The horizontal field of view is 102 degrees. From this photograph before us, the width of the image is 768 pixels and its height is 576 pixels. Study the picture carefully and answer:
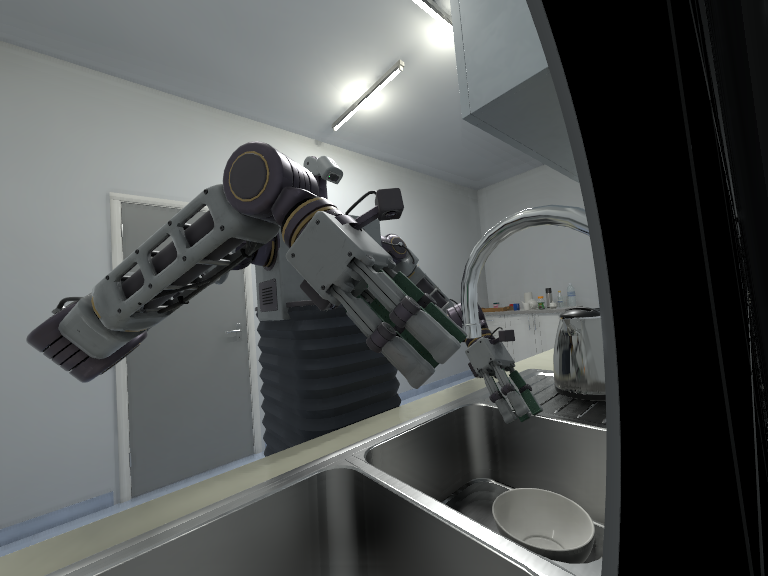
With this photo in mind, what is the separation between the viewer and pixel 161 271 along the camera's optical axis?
0.343 meters

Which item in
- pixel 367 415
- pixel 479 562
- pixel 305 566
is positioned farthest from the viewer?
pixel 367 415

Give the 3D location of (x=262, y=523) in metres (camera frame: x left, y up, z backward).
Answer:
(0.172, -0.334, -0.441)

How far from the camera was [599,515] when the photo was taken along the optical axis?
0.569 metres

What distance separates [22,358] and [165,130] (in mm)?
1761

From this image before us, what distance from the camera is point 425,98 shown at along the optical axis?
2.726m

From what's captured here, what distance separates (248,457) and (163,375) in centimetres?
92.7

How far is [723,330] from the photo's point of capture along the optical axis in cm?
7.1

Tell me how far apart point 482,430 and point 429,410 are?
0.137 metres

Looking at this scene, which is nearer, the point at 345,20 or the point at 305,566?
the point at 305,566

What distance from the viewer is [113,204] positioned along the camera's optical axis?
2.121m

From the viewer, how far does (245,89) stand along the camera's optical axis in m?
2.437

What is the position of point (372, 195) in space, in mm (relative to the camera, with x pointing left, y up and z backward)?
(136, 1091, -3666)

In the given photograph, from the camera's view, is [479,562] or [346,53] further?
[346,53]

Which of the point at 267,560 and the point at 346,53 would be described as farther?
the point at 346,53

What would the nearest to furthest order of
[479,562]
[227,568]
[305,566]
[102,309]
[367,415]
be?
[479,562], [102,309], [227,568], [305,566], [367,415]

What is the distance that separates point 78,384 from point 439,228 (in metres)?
3.941

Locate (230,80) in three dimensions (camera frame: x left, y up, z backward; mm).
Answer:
(1151, 1556, -2332)

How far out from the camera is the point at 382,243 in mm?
1001

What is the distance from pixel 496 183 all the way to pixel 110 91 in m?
4.592

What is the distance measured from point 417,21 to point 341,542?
2.583m

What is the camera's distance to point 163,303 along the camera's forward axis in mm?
417

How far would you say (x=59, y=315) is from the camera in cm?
42.1
